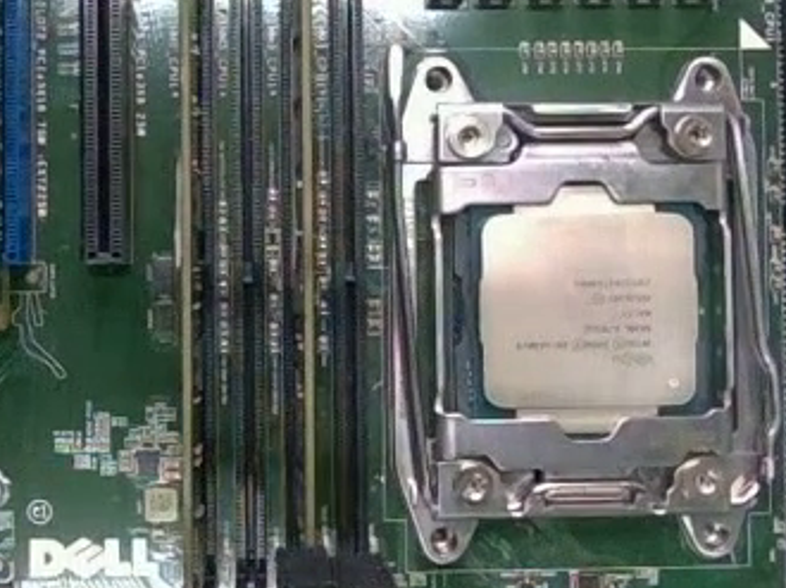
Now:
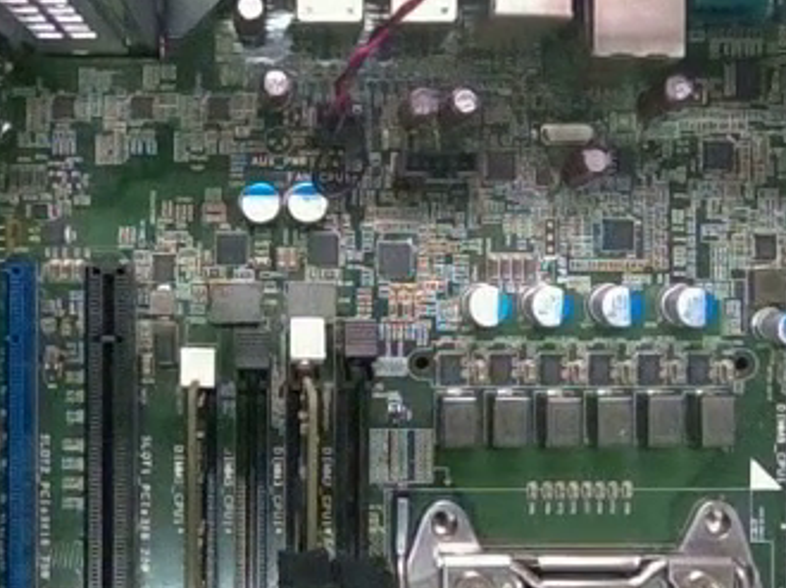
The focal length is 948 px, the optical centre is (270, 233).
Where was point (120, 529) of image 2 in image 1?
[115, 89]
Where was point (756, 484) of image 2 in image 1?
[745, 44]
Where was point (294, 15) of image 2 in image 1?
out of view
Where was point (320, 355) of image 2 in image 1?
out of view
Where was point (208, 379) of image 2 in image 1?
out of view
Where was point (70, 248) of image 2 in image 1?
out of view
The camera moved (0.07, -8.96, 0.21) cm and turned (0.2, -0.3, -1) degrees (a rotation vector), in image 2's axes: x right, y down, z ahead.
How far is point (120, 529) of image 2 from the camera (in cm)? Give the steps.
In image 1: (115, 89)
Lens distortion: small
With the camera's turn undone = (115, 89) rotated by (-0.2, 0.3, 1) degrees = (123, 90)
Disparity in y = 90 - 529 = -439 px
Pixels from centre = 90 - 233 = -143 px
Depth = (focal length · move down - pixels from centre · move ahead) / disparity = (948 · (-8.96) - (-143) · 0.21) / (-439) = (-8494.08 - (-30.03)) / (-439) = -8464.05 / (-439) = 19.3 cm
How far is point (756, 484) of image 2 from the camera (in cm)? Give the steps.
In image 1: (745, 44)
Lens distortion: small
With the camera's turn undone = (745, 44) rotated by (-0.2, 0.3, 1) degrees = (754, 55)
Disparity in y = 55 - 484 = -429 px
Pixels from centre = 55 - 233 = -178 px
Depth = (focal length · move down - pixels from centre · move ahead) / disparity = (948 · (-8.96) - (-178) · 0.21) / (-429) = (-8494.08 - (-37.38)) / (-429) = -8456.7 / (-429) = 19.7 cm
